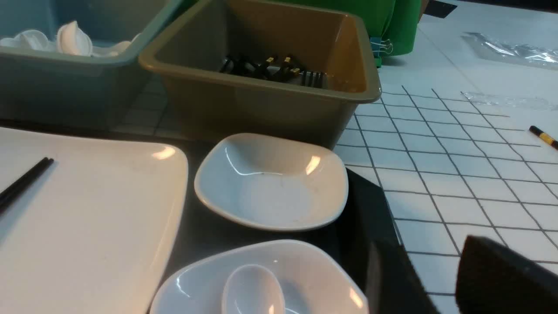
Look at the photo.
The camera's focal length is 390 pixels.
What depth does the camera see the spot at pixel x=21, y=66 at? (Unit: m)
Looks like 0.348 metres.
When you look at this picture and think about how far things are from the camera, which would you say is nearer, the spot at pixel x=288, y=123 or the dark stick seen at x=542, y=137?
Pretty sure it's the spot at pixel x=288, y=123.
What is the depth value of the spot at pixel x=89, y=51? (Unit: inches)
Estimated at 19.1 inches.
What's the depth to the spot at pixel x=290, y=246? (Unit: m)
About 0.268 metres from the camera.
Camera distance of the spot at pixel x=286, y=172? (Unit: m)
Its depth is about 0.376 metres.
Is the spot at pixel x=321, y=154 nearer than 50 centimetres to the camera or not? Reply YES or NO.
YES
